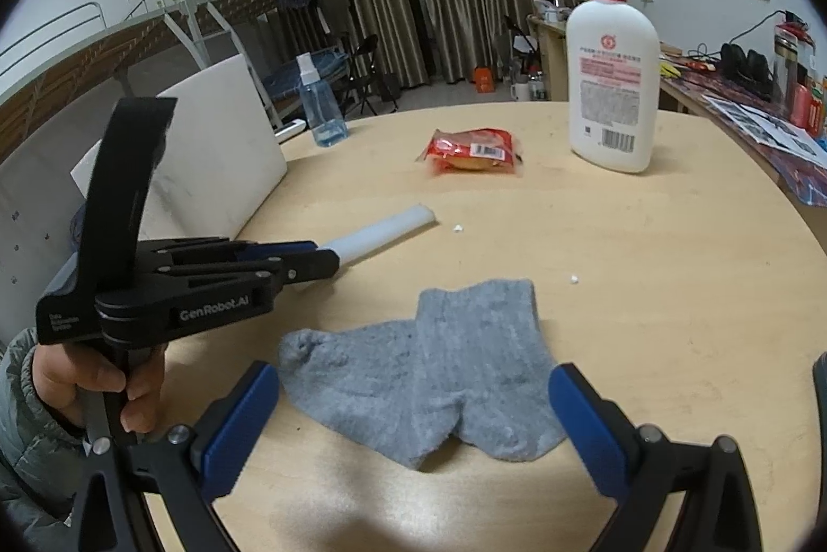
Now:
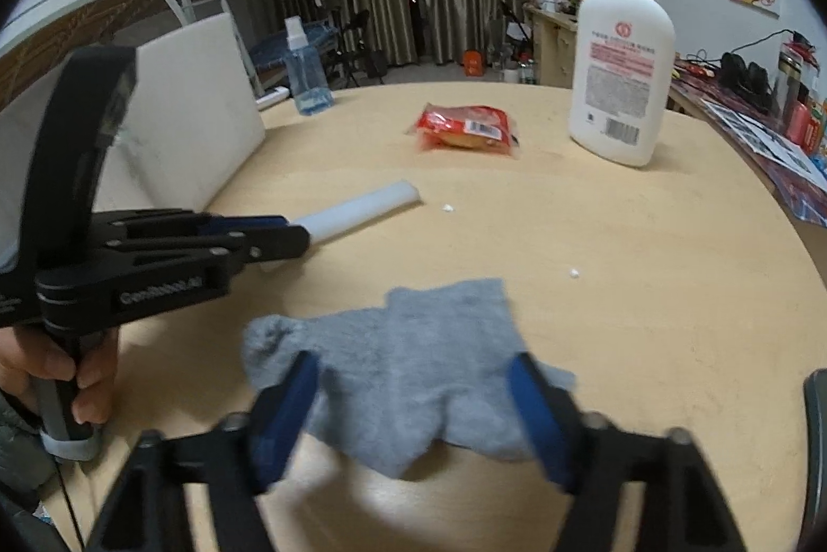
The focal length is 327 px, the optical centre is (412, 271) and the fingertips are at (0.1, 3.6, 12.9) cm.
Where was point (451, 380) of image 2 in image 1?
[469, 385]
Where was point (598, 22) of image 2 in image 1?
[584, 37]
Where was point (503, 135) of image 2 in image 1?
[507, 155]
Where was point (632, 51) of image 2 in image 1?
[619, 61]
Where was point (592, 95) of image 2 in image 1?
[586, 108]
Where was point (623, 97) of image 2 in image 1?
[615, 107]
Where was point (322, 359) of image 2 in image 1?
[348, 366]
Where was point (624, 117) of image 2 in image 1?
[618, 127]
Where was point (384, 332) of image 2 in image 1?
[414, 335]
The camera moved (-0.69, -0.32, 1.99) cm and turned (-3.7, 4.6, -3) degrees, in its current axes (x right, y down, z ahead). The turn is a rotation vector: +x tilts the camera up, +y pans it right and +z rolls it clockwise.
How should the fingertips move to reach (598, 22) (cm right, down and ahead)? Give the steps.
Match in image 1: (584, 37)
Lens distortion: too large to triangulate
Depth ~ 15.0 cm
Right of the camera ~ 13.1 cm
Down from the camera ~ -17.5 cm
From the fingertips = (right, down, depth) - fingertips = (13.1, -17.5, 15.0) - (0.1, 3.6, 12.9) = (13.0, -21.1, 2.1) cm
Is that point where the fingertips would close? no
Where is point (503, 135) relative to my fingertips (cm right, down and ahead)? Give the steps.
Match in image 1: (507, 155)
Lens distortion: too large to triangulate
Depth ~ 23.1 cm
Right of the camera ~ 7.0 cm
Down from the camera ~ -10.5 cm
From the fingertips = (right, down, depth) - fingertips = (7.0, -10.5, 23.1) - (0.1, 3.6, 12.9) = (6.9, -14.1, 10.2) cm
Is that point where the fingertips would close? no
